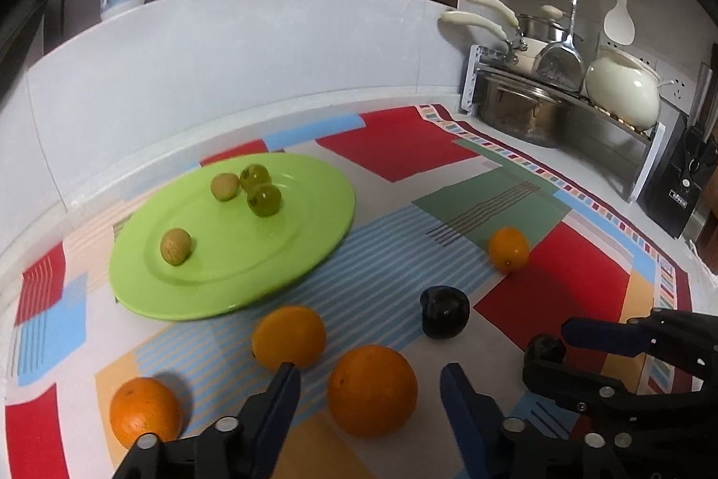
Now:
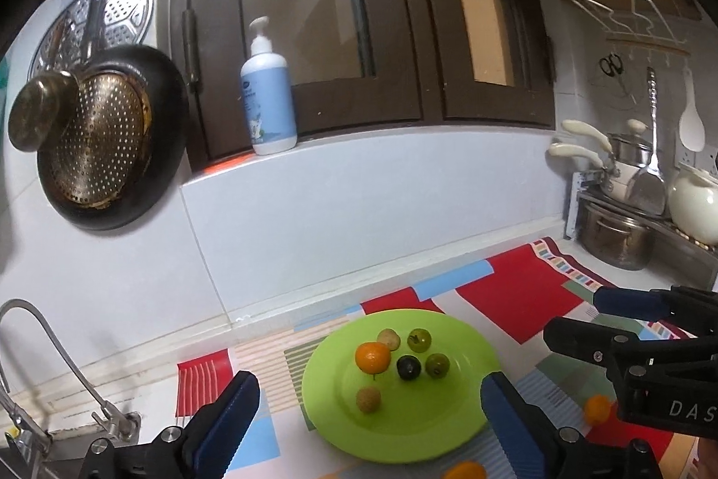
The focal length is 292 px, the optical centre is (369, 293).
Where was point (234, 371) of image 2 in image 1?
[67, 262]
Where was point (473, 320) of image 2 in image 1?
[331, 163]
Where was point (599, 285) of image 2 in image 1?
[498, 147]
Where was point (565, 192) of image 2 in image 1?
[462, 67]
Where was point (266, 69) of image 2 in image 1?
out of view
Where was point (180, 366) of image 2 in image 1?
[24, 274]
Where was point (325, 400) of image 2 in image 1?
[131, 260]
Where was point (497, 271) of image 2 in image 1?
[370, 126]
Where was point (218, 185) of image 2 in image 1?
[59, 57]
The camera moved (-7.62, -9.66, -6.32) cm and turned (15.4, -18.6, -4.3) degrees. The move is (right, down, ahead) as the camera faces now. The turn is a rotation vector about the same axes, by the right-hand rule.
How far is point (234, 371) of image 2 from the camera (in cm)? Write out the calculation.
In image 1: (67, 262)
Lens distortion: too large to triangulate
Depth by eye ≈ 35.3 cm
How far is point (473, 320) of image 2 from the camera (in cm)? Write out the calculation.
In image 1: (331, 163)
Lens distortion: too large to triangulate
Depth by eye ≈ 39.1 cm
